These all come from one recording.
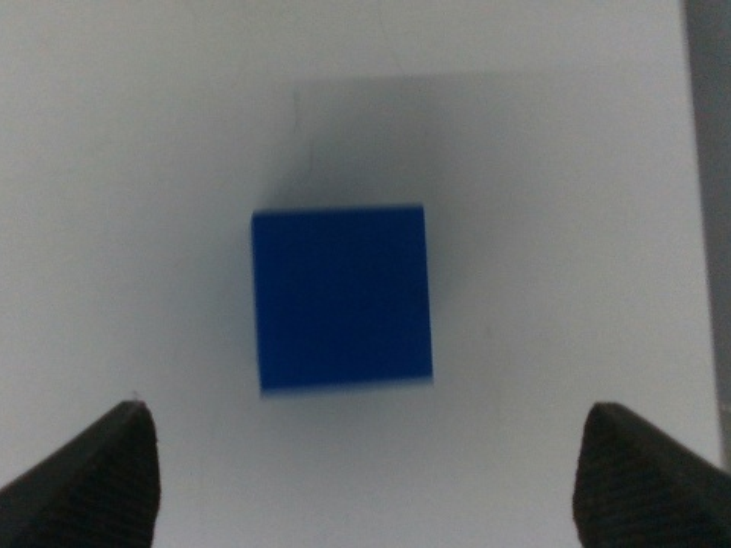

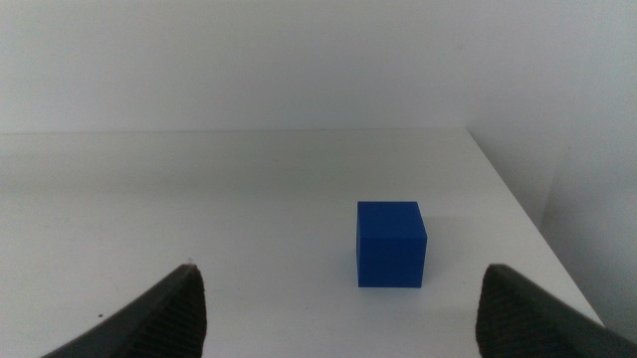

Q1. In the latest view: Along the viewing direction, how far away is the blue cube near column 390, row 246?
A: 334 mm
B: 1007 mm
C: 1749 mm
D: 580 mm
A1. A

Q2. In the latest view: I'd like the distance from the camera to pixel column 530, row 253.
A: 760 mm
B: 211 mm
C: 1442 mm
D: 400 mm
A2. D

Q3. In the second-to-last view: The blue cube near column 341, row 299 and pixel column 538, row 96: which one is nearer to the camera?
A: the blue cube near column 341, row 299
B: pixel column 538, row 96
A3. A

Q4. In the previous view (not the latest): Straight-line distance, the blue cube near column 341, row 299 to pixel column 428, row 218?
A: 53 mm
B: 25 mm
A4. A

